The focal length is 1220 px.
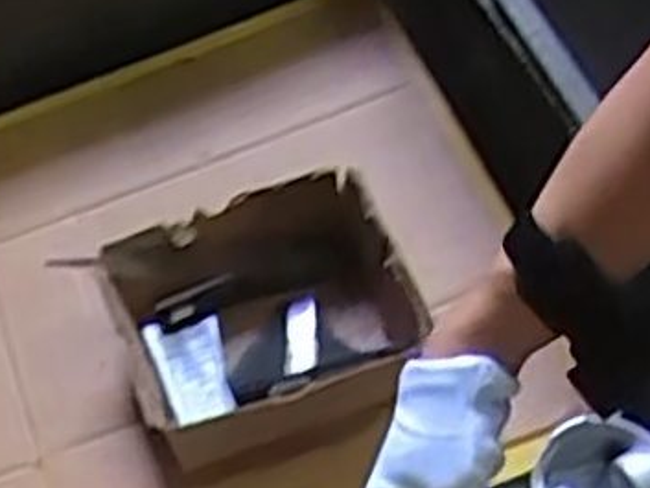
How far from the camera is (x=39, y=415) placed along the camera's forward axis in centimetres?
92.3

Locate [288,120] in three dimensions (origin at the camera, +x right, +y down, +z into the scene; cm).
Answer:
(-3.2, -10.5, 104.8)

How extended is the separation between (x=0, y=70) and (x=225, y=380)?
1.216 ft

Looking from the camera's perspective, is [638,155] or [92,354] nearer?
[638,155]

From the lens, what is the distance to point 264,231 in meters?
0.92

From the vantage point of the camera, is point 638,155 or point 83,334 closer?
point 638,155

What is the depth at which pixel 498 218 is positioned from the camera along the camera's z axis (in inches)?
40.72

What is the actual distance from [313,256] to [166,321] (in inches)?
4.87

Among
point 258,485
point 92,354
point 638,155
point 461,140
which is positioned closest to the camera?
point 638,155

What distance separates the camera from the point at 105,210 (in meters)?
1.02

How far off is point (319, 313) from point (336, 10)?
322 mm

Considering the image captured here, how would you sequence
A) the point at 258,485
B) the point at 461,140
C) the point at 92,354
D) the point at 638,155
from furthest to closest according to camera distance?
the point at 461,140 → the point at 92,354 → the point at 258,485 → the point at 638,155

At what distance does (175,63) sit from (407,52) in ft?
0.69

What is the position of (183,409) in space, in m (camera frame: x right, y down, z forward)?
(-0.105, 0.122, 0.891)

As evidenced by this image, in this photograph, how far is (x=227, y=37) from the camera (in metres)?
1.10

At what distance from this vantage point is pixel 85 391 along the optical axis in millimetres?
939

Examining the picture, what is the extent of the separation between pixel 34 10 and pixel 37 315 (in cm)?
27.2

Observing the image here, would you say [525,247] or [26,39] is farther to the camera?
[26,39]

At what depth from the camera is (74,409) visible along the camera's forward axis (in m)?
0.93

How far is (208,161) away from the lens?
1.03 metres

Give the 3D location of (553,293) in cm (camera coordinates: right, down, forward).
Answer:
(10.8, 2.4, 58.7)

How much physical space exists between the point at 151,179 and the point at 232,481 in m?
0.29

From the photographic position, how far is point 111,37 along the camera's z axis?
1.10 metres
